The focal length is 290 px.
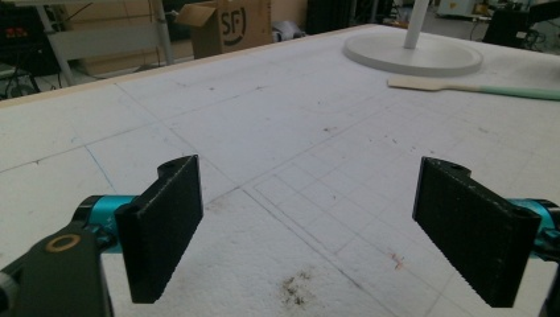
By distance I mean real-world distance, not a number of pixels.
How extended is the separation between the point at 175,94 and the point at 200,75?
6.3cm

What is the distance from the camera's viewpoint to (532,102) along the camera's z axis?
32.3 centimetres

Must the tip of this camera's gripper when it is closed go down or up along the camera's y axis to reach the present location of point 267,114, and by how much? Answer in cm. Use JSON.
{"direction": "up", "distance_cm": 5.2}

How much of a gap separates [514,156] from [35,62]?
102.97 inches

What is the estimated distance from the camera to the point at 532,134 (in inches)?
10.32

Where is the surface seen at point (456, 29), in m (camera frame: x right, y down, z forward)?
(2.000, -1.464, 3.227)

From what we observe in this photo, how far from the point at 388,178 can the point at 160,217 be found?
0.172 m

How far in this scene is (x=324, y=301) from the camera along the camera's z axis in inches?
5.18

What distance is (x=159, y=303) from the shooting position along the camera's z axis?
13.0cm

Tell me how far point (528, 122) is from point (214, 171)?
307 millimetres

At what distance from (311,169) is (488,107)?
23.4 centimetres

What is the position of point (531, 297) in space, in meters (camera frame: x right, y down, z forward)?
(0.119, 0.066, 0.135)

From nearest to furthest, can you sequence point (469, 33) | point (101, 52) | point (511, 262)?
point (511, 262), point (101, 52), point (469, 33)

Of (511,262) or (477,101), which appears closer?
(511,262)

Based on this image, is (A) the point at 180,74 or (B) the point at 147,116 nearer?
(B) the point at 147,116

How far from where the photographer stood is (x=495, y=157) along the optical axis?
0.752 ft

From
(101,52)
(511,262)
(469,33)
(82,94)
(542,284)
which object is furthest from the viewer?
(469,33)

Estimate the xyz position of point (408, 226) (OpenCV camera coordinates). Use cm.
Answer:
(7.6, 4.0, 17.0)

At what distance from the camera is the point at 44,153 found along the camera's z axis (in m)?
0.224

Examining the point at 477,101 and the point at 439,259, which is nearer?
the point at 439,259

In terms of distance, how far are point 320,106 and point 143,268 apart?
0.263 m

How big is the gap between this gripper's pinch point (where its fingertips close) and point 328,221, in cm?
6.8

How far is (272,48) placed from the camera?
49.4 centimetres

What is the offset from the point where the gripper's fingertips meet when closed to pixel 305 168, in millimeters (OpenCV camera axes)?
(10, 0, 101)

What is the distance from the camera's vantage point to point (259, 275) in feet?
0.466

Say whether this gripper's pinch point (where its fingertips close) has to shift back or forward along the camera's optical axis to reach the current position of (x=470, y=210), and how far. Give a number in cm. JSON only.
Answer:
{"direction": "back", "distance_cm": 3.8}

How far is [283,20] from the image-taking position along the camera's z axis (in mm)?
3005
